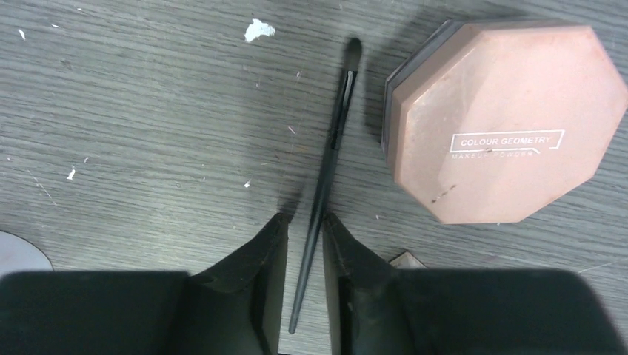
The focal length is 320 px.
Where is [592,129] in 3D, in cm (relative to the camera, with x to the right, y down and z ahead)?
(8.2, -1.5, 9.2)

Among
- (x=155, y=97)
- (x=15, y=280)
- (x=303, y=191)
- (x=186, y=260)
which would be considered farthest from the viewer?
(x=186, y=260)

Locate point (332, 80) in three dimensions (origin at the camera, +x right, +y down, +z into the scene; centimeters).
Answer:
(0.8, -3.7, 11.6)

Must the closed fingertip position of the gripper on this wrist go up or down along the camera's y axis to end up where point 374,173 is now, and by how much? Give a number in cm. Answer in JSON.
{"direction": "up", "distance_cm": 2.1}

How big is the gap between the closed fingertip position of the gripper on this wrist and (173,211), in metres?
0.06

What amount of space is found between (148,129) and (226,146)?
0.03 m

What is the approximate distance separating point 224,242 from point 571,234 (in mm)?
168

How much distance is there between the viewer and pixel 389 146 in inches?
4.33

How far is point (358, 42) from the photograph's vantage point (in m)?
0.11

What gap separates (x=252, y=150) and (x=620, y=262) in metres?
0.19

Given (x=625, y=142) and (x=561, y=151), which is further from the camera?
(x=625, y=142)

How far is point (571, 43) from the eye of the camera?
0.08m

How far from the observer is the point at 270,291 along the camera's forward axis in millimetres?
87

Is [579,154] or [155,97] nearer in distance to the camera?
[579,154]

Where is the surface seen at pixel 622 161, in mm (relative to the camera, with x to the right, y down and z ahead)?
(128, -8, 130)

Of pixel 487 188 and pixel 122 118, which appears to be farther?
pixel 122 118

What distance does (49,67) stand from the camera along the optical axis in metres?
0.12

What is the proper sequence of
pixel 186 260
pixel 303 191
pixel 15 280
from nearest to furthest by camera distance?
pixel 15 280 < pixel 303 191 < pixel 186 260

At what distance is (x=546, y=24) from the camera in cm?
8.3

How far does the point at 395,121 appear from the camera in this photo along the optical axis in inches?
3.94

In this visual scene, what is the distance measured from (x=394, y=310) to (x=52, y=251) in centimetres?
19.6

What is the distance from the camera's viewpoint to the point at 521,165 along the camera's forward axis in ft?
0.32

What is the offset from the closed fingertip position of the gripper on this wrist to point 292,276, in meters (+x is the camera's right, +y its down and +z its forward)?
(-0.007, 0.033, 0.022)

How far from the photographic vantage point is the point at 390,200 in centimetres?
14.3

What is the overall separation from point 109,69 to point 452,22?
12.2 cm

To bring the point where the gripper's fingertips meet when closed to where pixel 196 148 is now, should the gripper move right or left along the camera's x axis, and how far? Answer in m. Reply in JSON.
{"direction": "left", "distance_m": 0.044}
